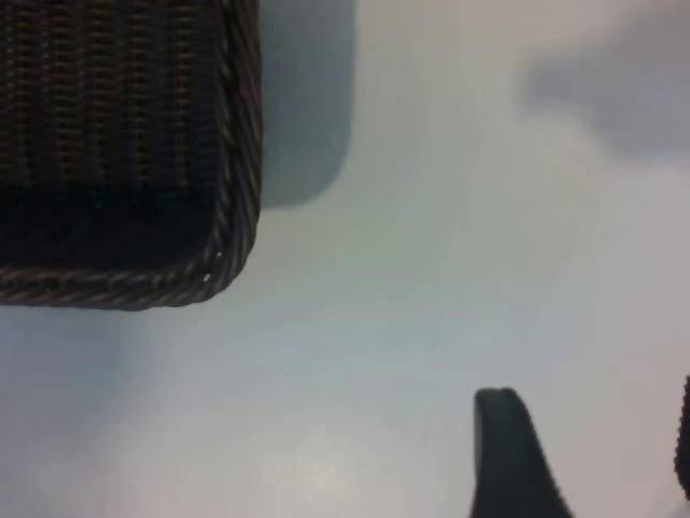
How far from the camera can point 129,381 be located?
0.307m

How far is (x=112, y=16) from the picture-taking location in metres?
0.307

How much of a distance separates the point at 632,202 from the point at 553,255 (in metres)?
0.048

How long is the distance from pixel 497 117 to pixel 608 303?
112 millimetres

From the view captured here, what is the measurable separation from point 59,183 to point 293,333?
154mm

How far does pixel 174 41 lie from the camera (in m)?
0.304

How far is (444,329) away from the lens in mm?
293

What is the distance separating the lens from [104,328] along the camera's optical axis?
309 millimetres

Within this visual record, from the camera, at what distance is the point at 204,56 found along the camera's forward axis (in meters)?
0.304

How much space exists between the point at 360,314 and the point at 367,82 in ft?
0.412

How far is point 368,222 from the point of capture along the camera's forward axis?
11.75 inches

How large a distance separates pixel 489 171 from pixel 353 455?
16.6 centimetres

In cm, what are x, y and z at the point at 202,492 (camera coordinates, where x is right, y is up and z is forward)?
(-7.6, -12.4, 30.1)

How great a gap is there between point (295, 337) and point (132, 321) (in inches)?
3.58

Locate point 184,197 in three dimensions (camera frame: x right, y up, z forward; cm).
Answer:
(-8.8, 3.4, 30.5)

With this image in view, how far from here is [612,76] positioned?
0.290 metres

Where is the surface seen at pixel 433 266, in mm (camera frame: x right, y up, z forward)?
(47, -4, 295)

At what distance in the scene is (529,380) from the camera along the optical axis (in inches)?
11.35
